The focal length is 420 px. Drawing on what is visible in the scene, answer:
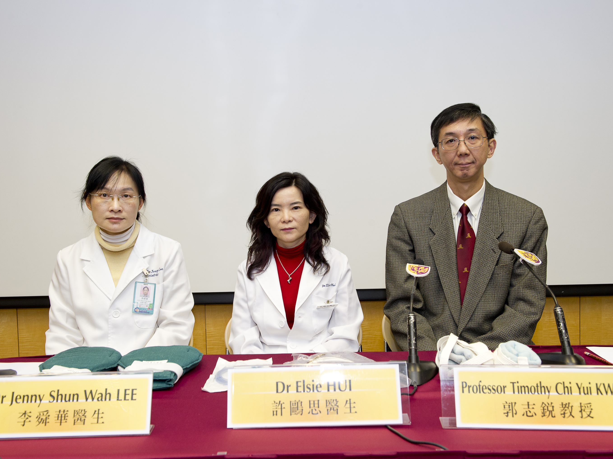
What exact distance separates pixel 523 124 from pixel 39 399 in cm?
289

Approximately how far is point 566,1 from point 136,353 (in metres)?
3.16

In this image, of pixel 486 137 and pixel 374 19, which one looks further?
pixel 374 19

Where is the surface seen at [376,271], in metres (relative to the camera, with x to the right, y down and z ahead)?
(0.47, 0.28, 2.82)

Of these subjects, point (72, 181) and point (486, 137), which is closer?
point (486, 137)

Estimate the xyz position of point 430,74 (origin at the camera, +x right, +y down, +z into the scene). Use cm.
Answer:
(79, -99, 270)

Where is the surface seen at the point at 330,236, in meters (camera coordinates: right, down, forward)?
(0.16, 0.05, 2.79)

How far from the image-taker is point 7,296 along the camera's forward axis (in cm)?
266

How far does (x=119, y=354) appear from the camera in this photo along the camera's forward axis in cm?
127

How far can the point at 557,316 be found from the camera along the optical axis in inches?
47.3

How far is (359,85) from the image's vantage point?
8.79ft

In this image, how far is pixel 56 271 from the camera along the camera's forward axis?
188cm

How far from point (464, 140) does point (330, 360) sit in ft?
4.15

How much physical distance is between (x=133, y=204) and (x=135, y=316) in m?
0.50

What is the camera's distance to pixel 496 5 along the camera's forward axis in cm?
267

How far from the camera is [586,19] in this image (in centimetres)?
270

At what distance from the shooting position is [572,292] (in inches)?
110

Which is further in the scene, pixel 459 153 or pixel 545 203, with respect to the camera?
pixel 545 203

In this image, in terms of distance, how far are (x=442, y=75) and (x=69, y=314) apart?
8.24 ft

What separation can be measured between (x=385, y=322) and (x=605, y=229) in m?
1.82

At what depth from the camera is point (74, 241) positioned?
2664mm
